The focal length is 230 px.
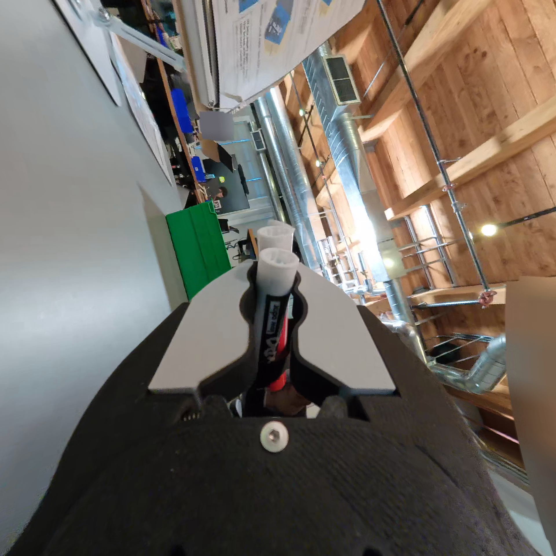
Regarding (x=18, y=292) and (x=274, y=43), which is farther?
(x=274, y=43)

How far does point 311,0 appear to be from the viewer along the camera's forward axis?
37.7cm

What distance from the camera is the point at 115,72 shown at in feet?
1.36

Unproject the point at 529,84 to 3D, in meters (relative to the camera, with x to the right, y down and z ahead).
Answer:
(2.019, -1.551, 1.875)

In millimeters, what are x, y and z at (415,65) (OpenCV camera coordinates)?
(1419, -2186, 2404)

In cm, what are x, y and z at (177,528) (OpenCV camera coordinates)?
(-1.7, 4.2, 3.9)

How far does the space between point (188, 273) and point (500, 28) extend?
3275 millimetres

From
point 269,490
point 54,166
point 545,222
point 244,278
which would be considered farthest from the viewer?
point 545,222

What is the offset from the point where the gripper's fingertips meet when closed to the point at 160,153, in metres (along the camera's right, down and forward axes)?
(-0.338, -0.350, 0.531)

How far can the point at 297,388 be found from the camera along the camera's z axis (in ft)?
0.26

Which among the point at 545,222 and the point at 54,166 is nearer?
the point at 54,166

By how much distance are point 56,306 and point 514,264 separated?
10.818ft

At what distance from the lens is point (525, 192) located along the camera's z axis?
6.799 feet

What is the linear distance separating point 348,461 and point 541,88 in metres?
3.10

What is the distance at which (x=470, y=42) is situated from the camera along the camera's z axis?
7.158 feet

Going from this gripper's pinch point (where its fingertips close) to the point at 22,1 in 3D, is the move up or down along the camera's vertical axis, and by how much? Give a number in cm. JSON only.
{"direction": "up", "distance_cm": 20.5}

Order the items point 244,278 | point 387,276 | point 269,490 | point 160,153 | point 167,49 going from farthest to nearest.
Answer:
point 387,276, point 160,153, point 167,49, point 244,278, point 269,490

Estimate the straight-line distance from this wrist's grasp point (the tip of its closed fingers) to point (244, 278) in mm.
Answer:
40

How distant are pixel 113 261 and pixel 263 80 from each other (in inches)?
17.31

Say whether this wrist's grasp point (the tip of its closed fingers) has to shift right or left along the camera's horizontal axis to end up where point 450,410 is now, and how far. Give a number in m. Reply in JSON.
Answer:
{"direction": "right", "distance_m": 0.045}

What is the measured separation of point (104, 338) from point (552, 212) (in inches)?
120.06

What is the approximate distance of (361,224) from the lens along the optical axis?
3085 mm

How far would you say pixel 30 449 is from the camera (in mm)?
95

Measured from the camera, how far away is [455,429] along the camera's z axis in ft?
0.18

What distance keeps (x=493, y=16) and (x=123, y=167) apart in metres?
3.34

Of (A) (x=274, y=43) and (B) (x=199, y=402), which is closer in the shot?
(B) (x=199, y=402)

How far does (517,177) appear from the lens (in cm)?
210.7
